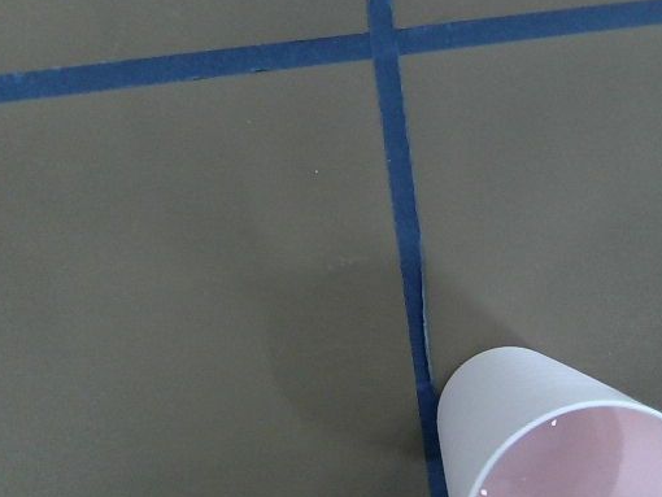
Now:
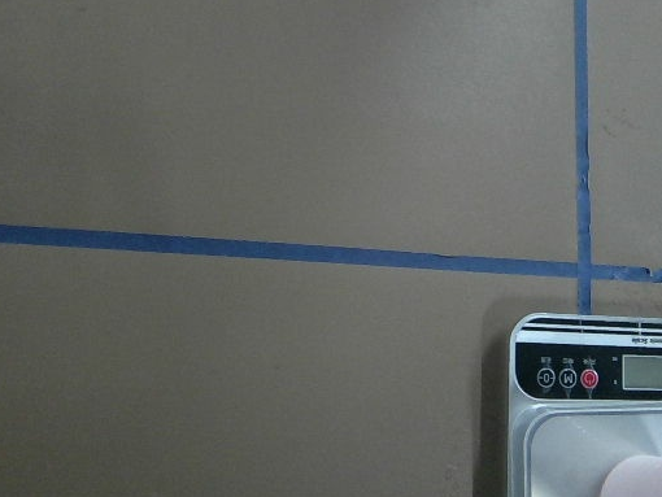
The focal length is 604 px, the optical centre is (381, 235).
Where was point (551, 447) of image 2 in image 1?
out of view
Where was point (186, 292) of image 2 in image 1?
out of view
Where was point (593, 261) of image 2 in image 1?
out of view
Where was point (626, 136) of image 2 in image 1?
out of view
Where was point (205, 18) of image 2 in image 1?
out of view
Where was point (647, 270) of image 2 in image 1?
out of view
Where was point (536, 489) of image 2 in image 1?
out of view
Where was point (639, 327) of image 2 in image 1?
out of view
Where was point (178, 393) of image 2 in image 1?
out of view
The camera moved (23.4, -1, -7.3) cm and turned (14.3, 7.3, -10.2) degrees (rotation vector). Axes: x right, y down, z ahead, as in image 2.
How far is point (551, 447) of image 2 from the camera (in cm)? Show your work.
Same point in image 1: out of view, so can't triangulate
Estimated depth ≈ 35.4 cm
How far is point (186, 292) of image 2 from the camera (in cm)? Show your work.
Same point in image 1: out of view, so can't triangulate
Estimated depth ≈ 34.6 cm
